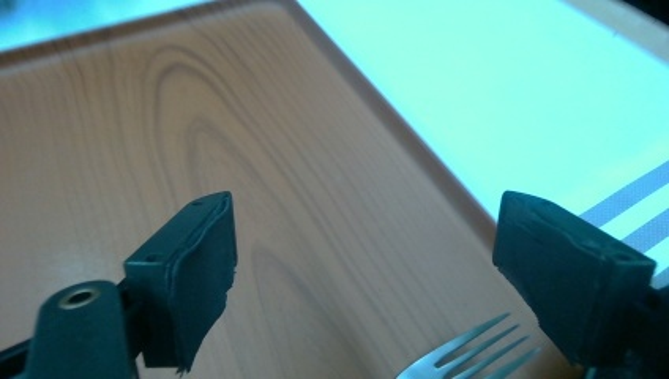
In terms of distance to the camera, between the tray located at (261, 158) and the fork tines located at (469, 354) the larger belongs to the tray.
Of the point at (374, 308) and the point at (549, 250), the one nearer the lens is the point at (549, 250).
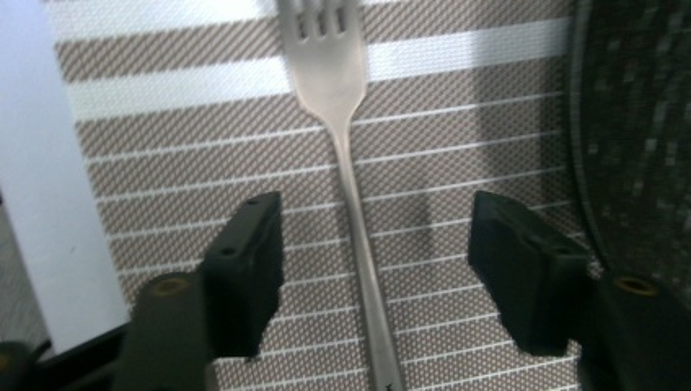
In terms of distance to the camera, between the point at (178, 30) and the point at (427, 318) the larger belongs to the point at (427, 318).
